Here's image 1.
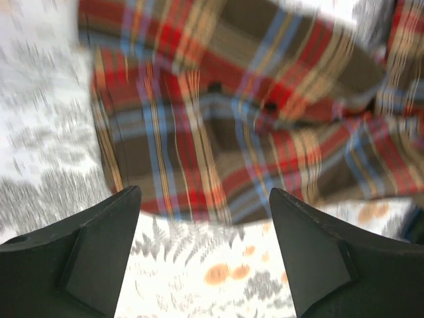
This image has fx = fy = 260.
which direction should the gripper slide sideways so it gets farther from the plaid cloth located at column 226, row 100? Left
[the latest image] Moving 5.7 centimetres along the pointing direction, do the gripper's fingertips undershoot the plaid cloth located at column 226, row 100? Yes
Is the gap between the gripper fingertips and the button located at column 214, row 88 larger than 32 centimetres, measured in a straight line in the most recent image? No
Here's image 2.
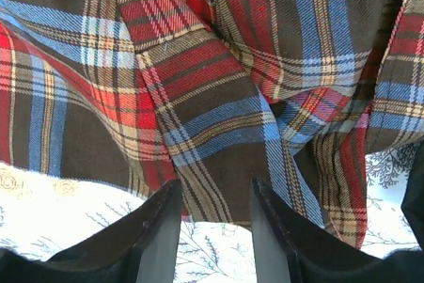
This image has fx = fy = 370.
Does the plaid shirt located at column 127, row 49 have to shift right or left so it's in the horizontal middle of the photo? Right
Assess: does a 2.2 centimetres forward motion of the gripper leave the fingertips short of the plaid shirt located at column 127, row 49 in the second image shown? Yes
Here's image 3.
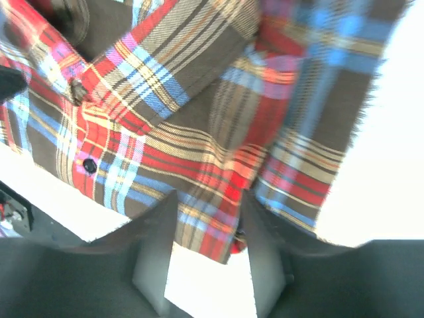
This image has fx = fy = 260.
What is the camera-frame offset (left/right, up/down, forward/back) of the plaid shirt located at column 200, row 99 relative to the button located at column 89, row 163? 9 centimetres to the right, 4 centimetres up, 6 centimetres back
